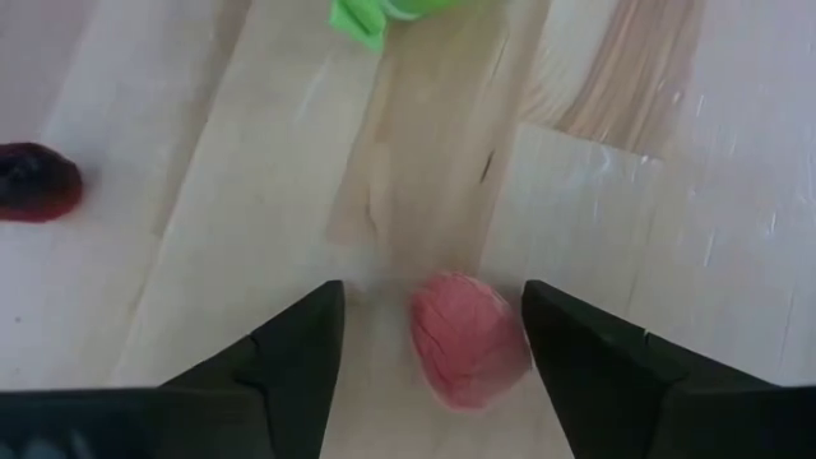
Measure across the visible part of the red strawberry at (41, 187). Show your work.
Real span: about 2.0 cm
Edge pixels: (41, 145), (41, 221)
Span in the image = 221 - 145 = 76 px
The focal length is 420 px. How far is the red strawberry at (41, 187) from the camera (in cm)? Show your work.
Distance from the camera = focal length * real span / span in the image = 420 * 2.0 / 76 = 11.1 cm
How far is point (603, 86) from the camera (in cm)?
11.5
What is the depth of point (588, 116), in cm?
11.4
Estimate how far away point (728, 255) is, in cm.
10.7
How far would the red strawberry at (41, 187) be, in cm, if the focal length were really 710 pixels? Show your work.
Distance from the camera = focal length * real span / span in the image = 710 * 2.0 / 76 = 18.7 cm
